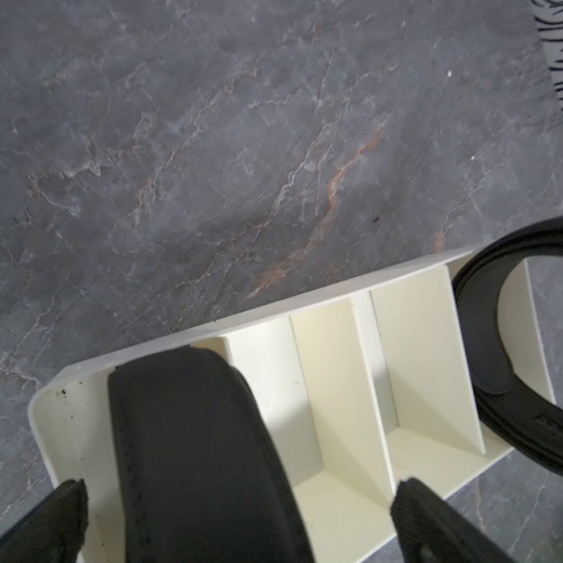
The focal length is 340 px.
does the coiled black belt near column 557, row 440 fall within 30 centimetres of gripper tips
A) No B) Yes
B
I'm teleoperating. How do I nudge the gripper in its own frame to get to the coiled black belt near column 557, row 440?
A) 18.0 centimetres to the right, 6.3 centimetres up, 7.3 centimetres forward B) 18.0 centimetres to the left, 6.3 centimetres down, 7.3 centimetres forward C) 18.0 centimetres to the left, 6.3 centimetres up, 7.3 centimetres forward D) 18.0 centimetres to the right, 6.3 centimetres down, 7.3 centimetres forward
D
